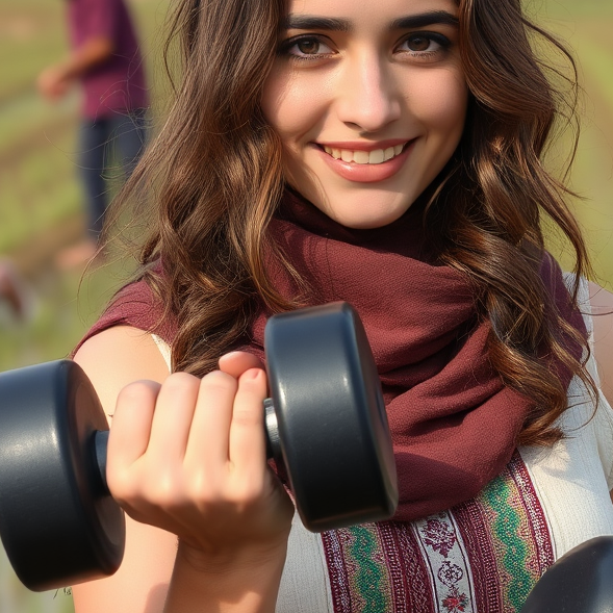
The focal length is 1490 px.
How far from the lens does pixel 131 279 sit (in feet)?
5.79

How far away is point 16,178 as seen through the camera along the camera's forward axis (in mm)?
11829

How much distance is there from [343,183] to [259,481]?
45 cm

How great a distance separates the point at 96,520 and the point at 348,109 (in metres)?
0.50

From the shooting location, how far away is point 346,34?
1.54m

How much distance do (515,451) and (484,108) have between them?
0.39 metres

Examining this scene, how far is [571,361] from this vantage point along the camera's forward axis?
166cm

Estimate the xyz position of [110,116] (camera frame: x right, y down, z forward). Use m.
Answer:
(-1.06, -1.03, 8.17)

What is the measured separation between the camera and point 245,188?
1648mm

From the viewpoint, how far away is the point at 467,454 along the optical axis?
1.56 m

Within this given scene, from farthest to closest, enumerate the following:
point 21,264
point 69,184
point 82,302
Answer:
point 69,184 → point 21,264 → point 82,302

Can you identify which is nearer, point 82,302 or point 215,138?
point 215,138

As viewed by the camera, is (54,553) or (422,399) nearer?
(54,553)

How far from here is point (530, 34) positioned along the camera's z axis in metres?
1.87

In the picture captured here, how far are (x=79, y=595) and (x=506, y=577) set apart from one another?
447 mm

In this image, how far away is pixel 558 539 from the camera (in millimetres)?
1587

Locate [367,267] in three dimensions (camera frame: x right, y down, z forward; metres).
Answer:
(0.07, -0.04, 1.65)

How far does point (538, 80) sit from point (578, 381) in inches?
13.7

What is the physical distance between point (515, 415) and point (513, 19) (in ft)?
1.46

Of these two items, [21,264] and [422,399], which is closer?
[422,399]

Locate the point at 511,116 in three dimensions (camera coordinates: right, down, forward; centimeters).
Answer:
(23, -21, 168)

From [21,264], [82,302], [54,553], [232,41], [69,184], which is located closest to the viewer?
[54,553]

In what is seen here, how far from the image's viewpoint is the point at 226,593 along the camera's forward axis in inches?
53.5
